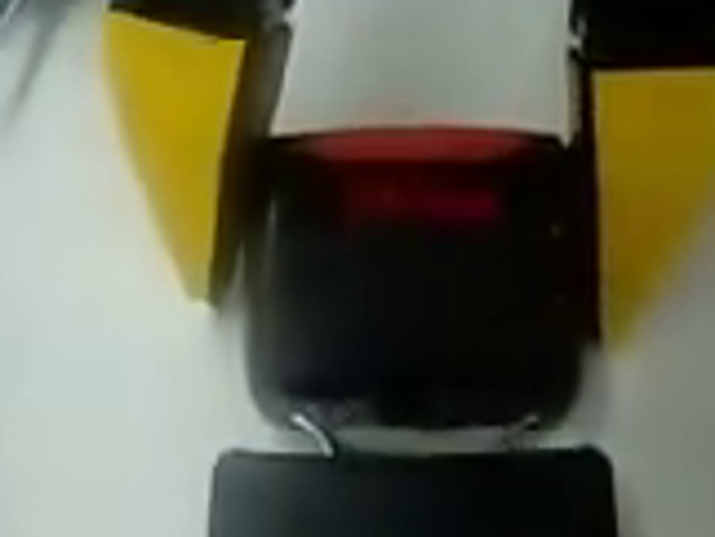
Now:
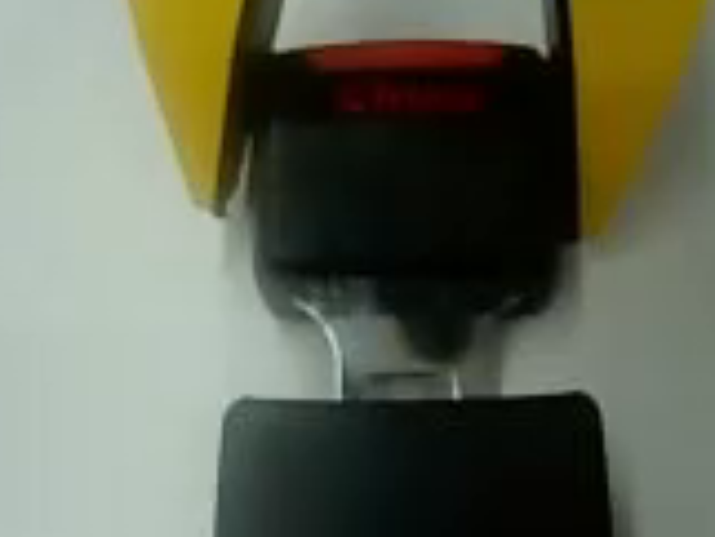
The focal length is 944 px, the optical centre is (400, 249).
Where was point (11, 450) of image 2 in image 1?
out of view
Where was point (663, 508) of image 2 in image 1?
out of view
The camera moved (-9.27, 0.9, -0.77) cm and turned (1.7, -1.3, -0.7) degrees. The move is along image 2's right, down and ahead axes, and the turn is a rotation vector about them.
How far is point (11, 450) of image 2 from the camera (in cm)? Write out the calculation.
Match in image 1: out of view, so can't triangulate
Depth ≈ 15.0 cm
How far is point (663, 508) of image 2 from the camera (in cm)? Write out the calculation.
Match in image 1: out of view, so can't triangulate
Depth ≈ 14.3 cm
